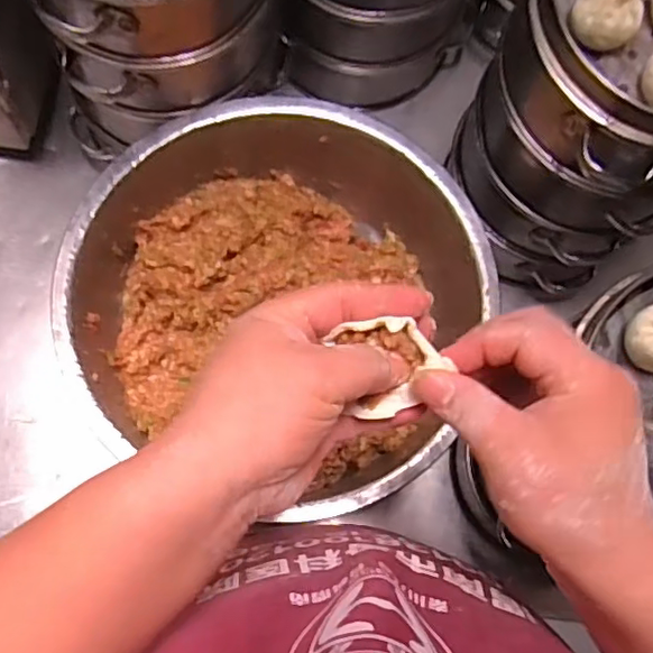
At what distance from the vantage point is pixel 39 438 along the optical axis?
1.987 ft

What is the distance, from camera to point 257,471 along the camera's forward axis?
10.34 inches

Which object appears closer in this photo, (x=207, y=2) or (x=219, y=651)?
(x=219, y=651)

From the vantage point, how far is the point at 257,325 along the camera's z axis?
0.29 m

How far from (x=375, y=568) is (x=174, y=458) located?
0.12 meters

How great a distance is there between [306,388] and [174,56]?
36.1 cm

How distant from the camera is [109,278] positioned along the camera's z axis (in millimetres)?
584

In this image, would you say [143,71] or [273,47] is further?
[273,47]

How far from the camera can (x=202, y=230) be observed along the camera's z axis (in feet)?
2.04

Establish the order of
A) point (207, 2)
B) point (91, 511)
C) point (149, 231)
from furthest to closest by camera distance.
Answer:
point (149, 231)
point (207, 2)
point (91, 511)

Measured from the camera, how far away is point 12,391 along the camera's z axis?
24.23 inches

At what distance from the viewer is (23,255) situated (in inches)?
25.84

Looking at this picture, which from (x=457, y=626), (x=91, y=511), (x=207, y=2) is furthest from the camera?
(x=207, y=2)

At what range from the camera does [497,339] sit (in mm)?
295

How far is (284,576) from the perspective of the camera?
13.21 inches

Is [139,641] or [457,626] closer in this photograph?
[139,641]

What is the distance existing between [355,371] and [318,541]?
0.15 meters

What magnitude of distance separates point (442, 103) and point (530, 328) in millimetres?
531

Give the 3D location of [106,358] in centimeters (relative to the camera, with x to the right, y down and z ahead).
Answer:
(-19.0, 3.1, 56.1)

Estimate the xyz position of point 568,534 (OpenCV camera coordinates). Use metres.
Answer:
(0.098, 0.087, 0.266)

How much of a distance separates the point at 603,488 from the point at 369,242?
1.439ft

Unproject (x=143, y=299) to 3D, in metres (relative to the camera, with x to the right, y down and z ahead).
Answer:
(-0.169, -0.020, 0.607)

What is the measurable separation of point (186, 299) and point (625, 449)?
1.355ft
